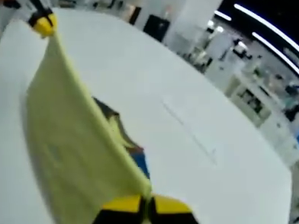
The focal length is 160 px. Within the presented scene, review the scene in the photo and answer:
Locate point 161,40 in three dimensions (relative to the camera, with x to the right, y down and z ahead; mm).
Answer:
(218, -1284, 2686)

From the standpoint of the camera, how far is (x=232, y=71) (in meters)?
2.12

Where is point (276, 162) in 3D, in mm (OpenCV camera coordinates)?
(709, 266, 654)

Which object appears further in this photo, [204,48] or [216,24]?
[216,24]

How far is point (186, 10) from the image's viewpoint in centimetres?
240.3

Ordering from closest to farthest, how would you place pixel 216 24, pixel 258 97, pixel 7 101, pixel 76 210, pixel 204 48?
pixel 76 210
pixel 7 101
pixel 258 97
pixel 204 48
pixel 216 24

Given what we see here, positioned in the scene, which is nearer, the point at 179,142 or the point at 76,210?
the point at 76,210

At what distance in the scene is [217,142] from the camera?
527 mm

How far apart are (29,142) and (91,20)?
1245 mm

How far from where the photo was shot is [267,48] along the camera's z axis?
193.28 inches

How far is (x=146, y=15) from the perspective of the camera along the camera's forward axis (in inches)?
110.22

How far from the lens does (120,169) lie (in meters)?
0.12

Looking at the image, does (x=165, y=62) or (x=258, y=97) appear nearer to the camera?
(x=165, y=62)

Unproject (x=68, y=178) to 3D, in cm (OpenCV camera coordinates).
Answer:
(-10.1, 8.2, 16.9)

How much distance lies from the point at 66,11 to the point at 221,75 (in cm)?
217.0

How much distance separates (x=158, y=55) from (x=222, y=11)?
6.34m

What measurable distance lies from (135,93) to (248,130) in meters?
0.65

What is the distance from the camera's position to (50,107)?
8.57 inches

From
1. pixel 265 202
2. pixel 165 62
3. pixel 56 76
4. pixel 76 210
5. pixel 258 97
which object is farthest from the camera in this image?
pixel 258 97

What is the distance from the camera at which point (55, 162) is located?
0.619 ft

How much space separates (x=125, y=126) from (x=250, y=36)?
23.468ft

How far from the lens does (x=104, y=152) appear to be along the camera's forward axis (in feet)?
0.44

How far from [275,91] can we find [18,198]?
6.45 m
